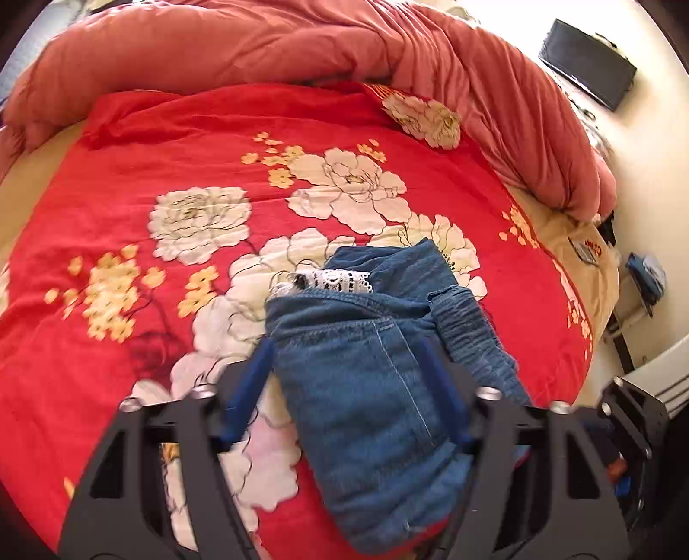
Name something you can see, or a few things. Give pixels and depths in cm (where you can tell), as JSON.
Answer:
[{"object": "red floral bedspread", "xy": [170, 172], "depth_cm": 25.8}, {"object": "blue denim pants", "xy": [378, 380], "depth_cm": 14.2}, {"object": "rumpled pink duvet", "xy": [301, 46]}]

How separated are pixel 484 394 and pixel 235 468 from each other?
0.151 m

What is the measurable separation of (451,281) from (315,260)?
0.433 ft

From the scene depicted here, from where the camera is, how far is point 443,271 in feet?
0.814

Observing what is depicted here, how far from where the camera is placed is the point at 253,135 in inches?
13.32

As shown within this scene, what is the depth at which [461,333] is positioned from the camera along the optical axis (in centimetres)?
15.9

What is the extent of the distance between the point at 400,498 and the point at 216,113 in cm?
49.4

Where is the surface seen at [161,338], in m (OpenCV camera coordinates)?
(-0.141, 0.045, 0.166)

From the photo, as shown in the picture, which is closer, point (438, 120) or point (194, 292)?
point (194, 292)

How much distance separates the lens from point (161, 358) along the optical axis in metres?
0.157

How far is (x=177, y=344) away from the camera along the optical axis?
0.167m

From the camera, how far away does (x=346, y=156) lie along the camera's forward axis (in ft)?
1.160

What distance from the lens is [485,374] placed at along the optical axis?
14.2 cm

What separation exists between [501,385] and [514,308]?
17.5cm

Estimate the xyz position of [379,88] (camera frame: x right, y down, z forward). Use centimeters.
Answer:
(6.7, -36.7, 41.3)

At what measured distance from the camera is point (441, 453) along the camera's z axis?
119 millimetres

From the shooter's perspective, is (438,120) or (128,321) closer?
(128,321)

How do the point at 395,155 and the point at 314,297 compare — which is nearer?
the point at 314,297
